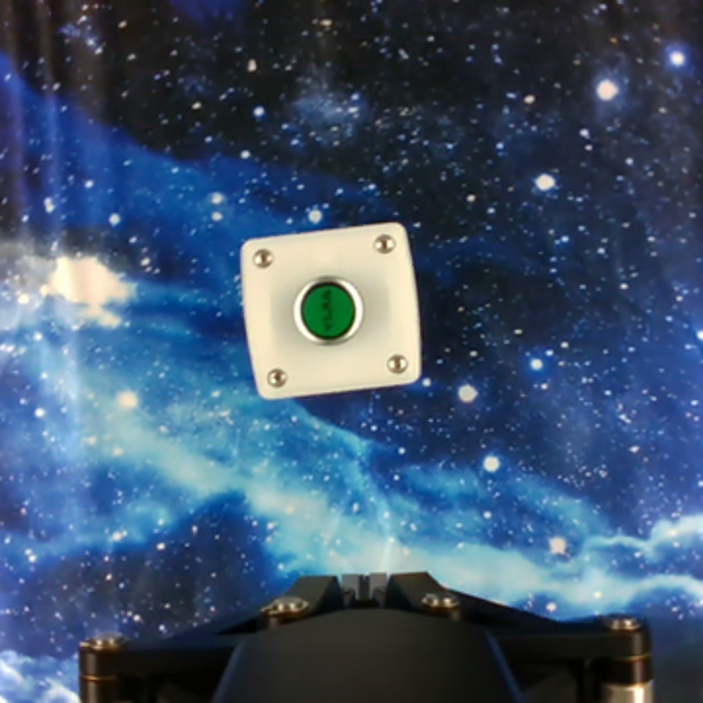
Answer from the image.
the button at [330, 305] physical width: 0.026 m
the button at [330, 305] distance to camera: 0.365 m
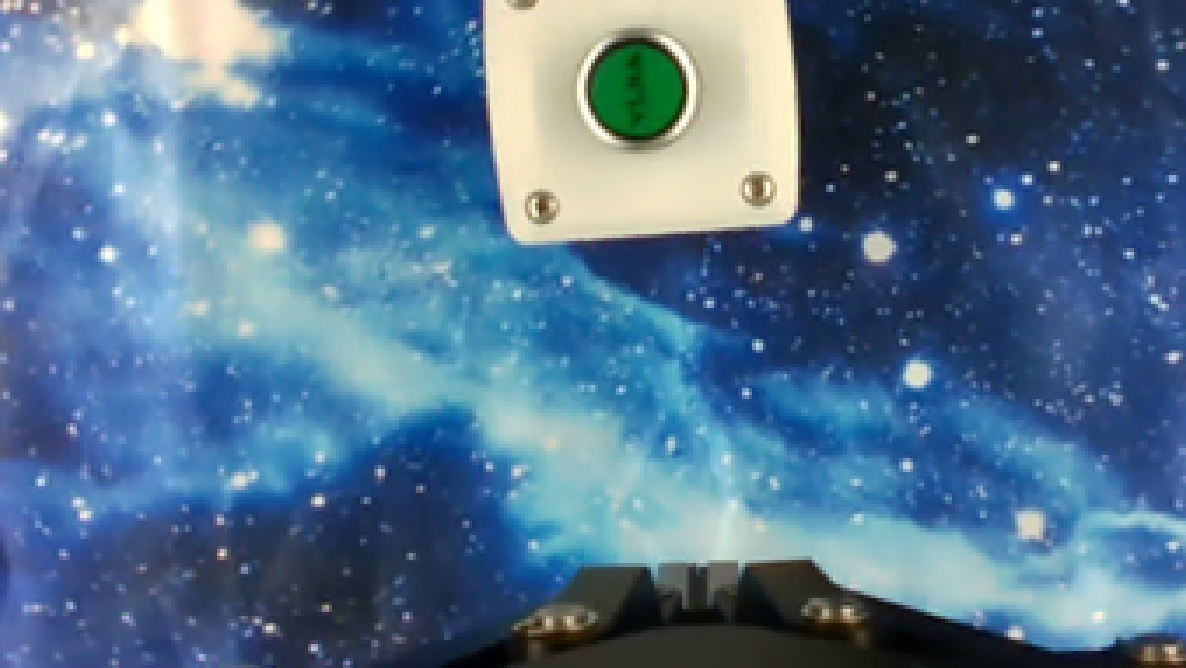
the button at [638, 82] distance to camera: 0.364 m
